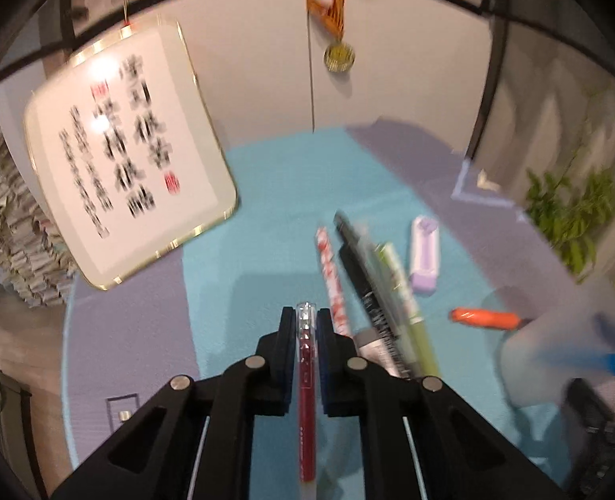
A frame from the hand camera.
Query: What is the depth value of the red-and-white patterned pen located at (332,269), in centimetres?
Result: It's 18.6 cm away.
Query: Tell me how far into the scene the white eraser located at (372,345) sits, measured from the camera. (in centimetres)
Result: I'd say 14.8 cm.
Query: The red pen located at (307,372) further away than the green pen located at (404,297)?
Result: Nope
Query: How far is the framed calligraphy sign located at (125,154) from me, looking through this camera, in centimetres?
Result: About 16.6 cm.
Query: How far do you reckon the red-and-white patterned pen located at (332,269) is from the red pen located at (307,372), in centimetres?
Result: approx 9.1 cm
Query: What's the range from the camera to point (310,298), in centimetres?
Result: Point (310,298) sits about 18.2 cm away.
